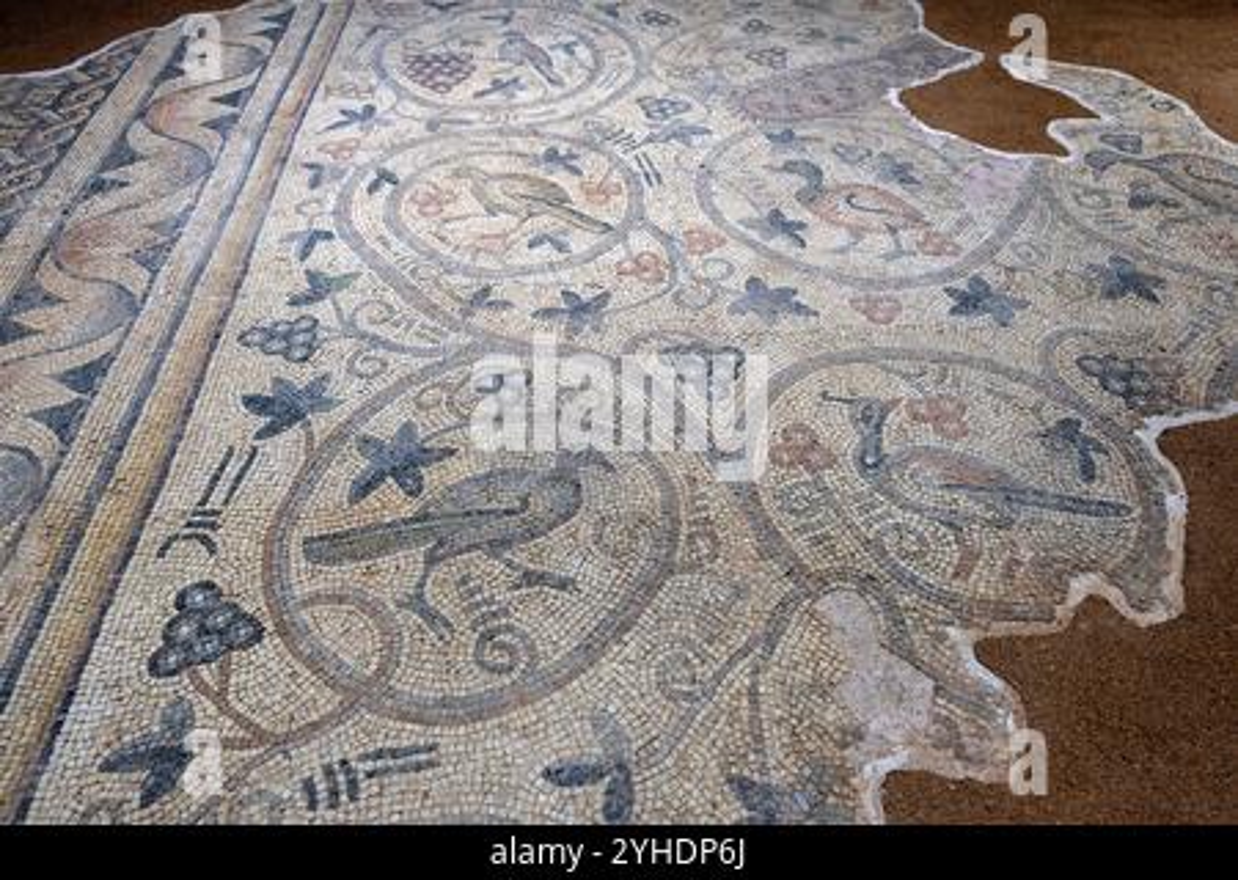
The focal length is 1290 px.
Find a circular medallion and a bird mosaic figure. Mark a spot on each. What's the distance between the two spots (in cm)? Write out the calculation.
Circular medallion: at (956, 482), depth ≈ 182.2 cm
Bird mosaic figure: at (953, 479), depth ≈ 182.5 cm
Difference in the image plane ≈ 0.5 cm
Depth difference = 182.5 − 182.2 = 0.3 cm
Total distance = √(difference in the image plane² + depth difference²) = √(0.5² + 0.3²) = 0.6 cm
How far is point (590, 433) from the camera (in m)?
1.886
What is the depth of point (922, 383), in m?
1.969
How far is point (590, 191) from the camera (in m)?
2.377
